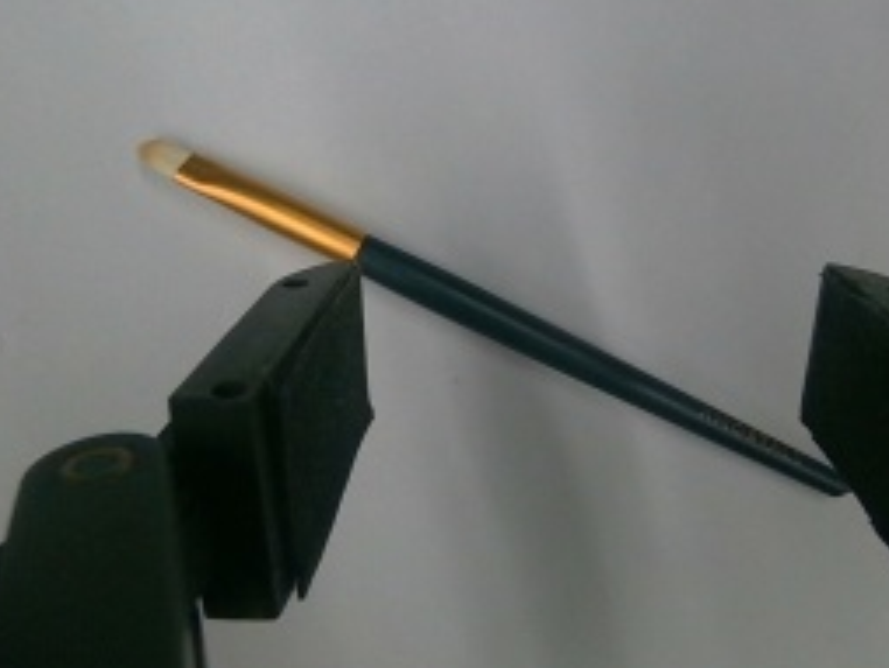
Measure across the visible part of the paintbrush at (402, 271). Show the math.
Physical size ≈ 15.0 cm
Opposite edges: (147, 144), (842, 491)
Size in pixels = √((842 - 147)² + (491 - 144)²) = 777 px
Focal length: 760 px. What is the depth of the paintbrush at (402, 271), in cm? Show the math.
Depth = focal length · physical size / size in pixels = 760 · 15.0 / 777 = 14.7 cm
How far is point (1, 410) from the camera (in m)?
0.141
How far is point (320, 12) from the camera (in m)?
0.140
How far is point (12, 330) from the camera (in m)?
0.140
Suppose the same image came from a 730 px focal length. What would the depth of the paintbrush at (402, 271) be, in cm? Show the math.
Depth = focal length · physical size / size in pixels = 730 · 15.0 / 777 = 14.1 cm
